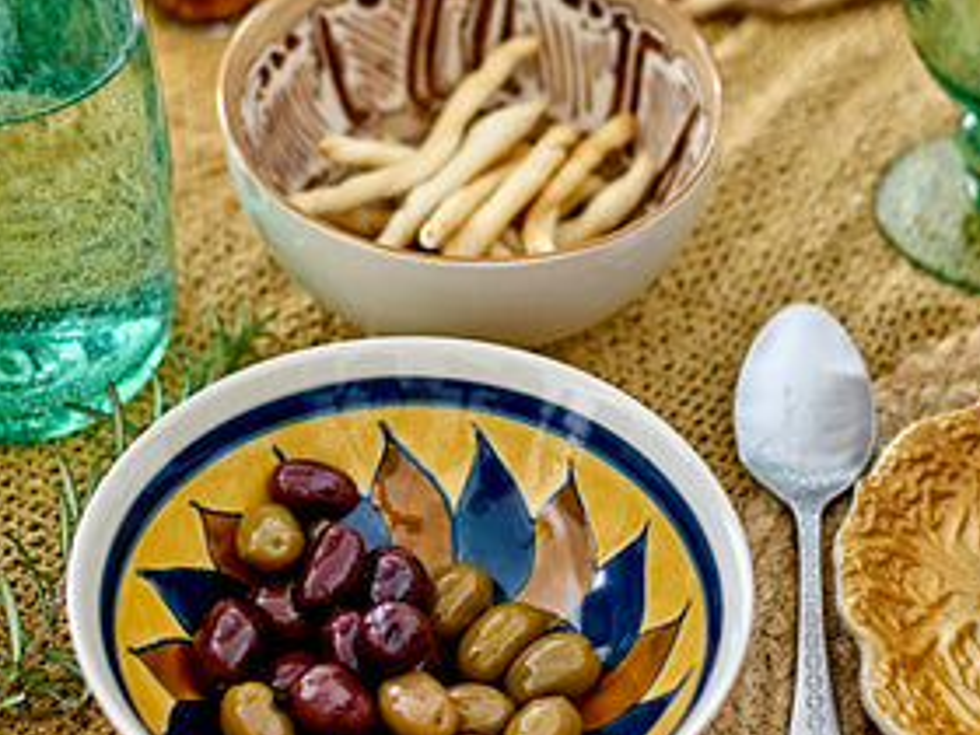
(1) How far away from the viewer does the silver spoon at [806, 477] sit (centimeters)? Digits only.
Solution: 91.8
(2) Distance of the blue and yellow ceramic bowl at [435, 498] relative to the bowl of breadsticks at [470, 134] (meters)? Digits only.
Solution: 0.141
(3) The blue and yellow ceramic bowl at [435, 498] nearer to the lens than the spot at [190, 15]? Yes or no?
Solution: yes
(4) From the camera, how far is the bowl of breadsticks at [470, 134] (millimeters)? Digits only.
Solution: 994
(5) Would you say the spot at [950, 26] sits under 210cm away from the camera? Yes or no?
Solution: yes
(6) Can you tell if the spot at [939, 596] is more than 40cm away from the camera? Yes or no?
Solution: yes
